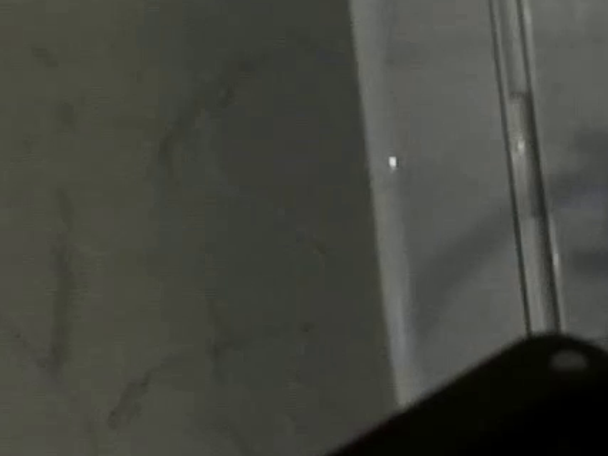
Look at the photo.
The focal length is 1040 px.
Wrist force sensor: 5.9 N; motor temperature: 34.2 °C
Query: Is the camera more than 300 mm away from the point at (430, 110)?
Result: no
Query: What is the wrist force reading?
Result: The wrist force sensor reads 5.9 N.
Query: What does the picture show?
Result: A dim, blurry close-up shows a dull grey-green surface with dark smudges, a pale vertical edge, a clear shiny strip and a dark rounded shape at the bottom right.
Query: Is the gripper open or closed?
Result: It isn't possible to tell from this view whether the gripper is open or closed.
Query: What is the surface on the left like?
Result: It is a dull grey-green surface with faint dark smudges or streaks.
